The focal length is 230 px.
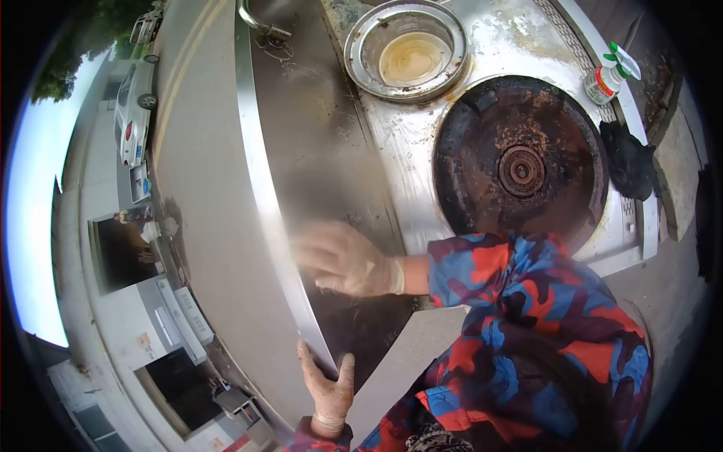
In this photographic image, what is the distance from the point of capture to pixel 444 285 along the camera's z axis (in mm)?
299

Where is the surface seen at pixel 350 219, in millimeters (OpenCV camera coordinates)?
(-16, -8, 356)

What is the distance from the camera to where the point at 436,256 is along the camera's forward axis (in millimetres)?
327

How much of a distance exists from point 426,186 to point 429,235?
12.1 centimetres

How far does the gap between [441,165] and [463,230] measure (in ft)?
0.449

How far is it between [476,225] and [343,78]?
0.484m

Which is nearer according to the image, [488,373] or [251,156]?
[488,373]

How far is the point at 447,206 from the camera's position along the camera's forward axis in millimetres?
446

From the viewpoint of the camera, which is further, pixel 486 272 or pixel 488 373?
pixel 486 272

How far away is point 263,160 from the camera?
11.12 inches

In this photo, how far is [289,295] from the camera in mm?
304

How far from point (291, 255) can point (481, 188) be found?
16.92 inches

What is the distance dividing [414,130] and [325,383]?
1.808ft

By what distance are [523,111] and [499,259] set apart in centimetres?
35.2

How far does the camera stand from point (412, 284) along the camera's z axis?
0.327 meters

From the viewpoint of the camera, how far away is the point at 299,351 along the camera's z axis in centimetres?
30.4

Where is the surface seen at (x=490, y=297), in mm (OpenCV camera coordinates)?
(189, 107, 285)

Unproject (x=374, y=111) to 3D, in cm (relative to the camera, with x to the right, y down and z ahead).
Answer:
(3.6, -29.5, 54.7)

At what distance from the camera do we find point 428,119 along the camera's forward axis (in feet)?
1.619

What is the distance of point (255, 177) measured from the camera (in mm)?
294
